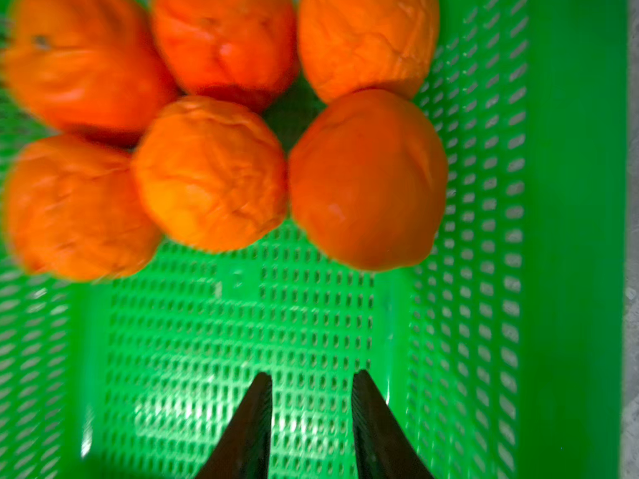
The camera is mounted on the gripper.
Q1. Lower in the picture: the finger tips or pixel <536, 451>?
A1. Pixel <536, 451> is lower in the picture.

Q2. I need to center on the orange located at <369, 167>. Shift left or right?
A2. Easy: right.

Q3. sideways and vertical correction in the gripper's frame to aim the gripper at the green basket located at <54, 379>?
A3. It's 15.5 centimetres left and 6.7 centimetres down in the gripper's frame.

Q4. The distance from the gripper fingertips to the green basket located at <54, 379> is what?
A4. Close to 17.7 centimetres.

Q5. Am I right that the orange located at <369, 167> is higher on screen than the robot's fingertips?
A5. Yes.

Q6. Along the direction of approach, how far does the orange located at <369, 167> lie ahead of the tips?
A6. Around 4.2 centimetres to go.

